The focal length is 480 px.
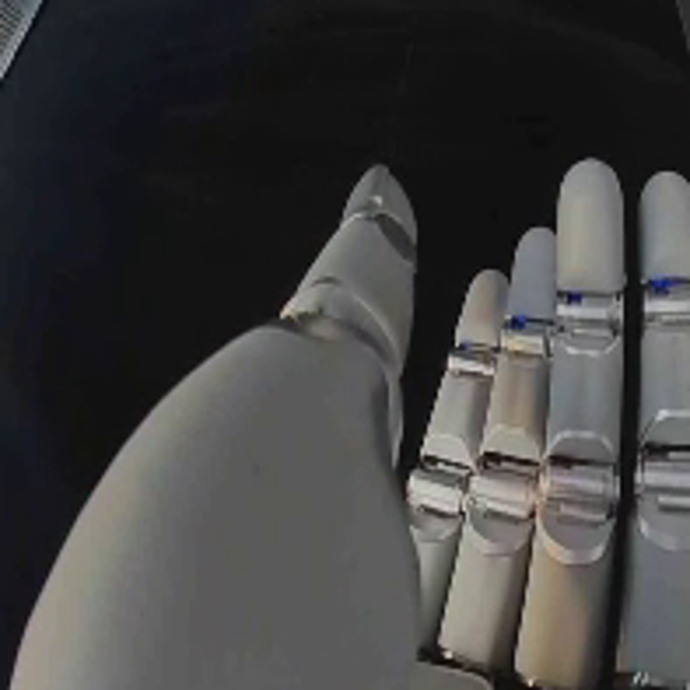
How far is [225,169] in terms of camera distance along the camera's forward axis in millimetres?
765

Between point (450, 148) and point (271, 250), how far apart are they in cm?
28.8

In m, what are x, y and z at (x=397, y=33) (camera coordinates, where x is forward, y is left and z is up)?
(0.777, -0.091, 0.439)

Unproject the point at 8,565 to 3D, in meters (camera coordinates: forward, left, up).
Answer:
(0.636, 0.553, -0.282)

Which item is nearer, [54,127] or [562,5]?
[562,5]

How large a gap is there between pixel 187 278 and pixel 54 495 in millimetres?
348

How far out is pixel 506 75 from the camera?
69.8 centimetres

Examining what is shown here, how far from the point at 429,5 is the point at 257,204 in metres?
0.432

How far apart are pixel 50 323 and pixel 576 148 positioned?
0.890 metres

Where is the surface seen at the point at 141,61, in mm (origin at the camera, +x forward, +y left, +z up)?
(940, 445, 506)

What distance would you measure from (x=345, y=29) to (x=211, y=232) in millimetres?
389

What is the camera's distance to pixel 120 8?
105.4 cm

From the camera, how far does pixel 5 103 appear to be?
42.54 inches

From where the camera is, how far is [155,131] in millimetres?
846

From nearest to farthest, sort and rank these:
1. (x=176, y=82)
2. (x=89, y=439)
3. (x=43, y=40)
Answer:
1. (x=89, y=439)
2. (x=176, y=82)
3. (x=43, y=40)

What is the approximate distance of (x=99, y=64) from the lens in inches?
38.93

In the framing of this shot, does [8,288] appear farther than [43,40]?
No

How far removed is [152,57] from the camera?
0.932 metres

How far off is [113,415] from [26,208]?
20.33 inches

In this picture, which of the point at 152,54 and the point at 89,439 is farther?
the point at 152,54

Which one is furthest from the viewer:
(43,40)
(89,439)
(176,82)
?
(43,40)

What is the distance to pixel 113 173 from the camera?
84.1 cm

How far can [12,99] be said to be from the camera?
1.075 metres
